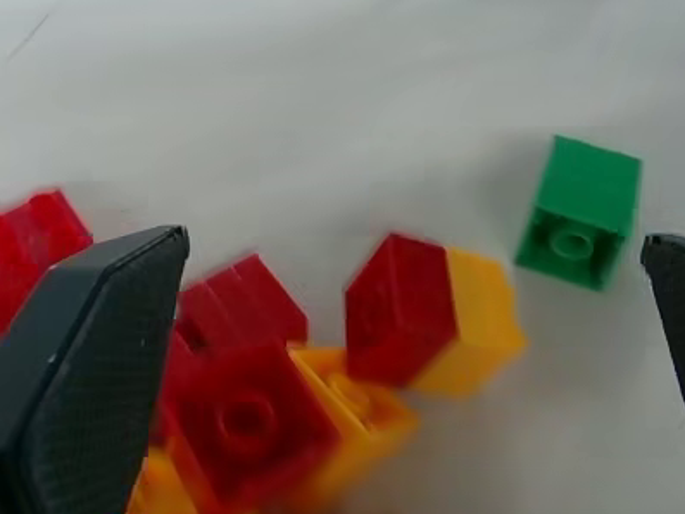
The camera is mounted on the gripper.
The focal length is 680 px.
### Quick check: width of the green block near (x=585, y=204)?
29 millimetres

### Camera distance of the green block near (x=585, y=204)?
208 millimetres

